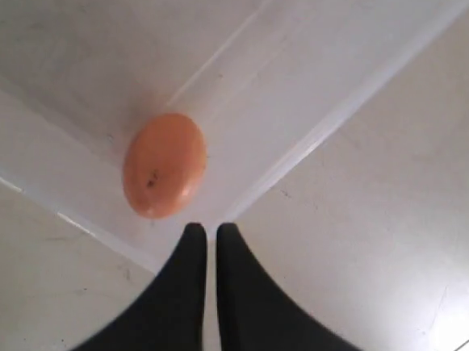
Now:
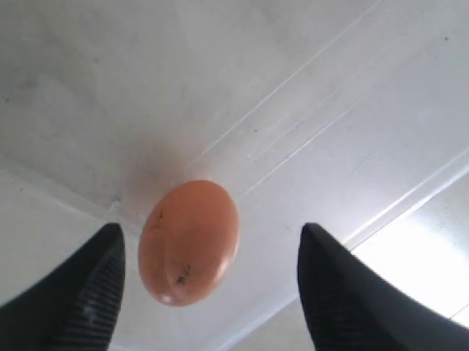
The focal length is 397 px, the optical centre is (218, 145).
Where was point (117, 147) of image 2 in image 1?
[104, 87]
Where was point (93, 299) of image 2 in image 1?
on the gripper
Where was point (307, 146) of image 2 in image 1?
[272, 101]
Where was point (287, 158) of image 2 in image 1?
[255, 112]
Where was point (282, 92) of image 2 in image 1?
[241, 47]
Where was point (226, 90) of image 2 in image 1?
[191, 43]
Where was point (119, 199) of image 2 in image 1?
[109, 137]
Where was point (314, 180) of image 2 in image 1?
[284, 137]
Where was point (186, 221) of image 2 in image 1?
[154, 140]
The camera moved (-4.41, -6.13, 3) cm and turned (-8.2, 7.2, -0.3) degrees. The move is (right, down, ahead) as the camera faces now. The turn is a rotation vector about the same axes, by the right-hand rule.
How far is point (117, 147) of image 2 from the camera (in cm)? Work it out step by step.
Same point in image 1: (104, 87)
Lens distortion: small
Without the rotation = (104, 87) rotated by (8.2, -7.2, 0.3) degrees = (43, 22)
Shift in y = 22 − 147 = -125 px
Pixels from centre = 22 − 145 = -123 px
Depth = (focal length × move down − pixels from centre × move ahead) / shift = (397 × (-6.13) − (-123) × 3) / (-125) = (-2433.61 − (-369)) / (-125) = -2064.61 / (-125) = 16.5 cm
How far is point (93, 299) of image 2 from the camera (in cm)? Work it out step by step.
Same point in image 1: it moves with the camera, so can't triangulate
Depth ≈ 9.0 cm
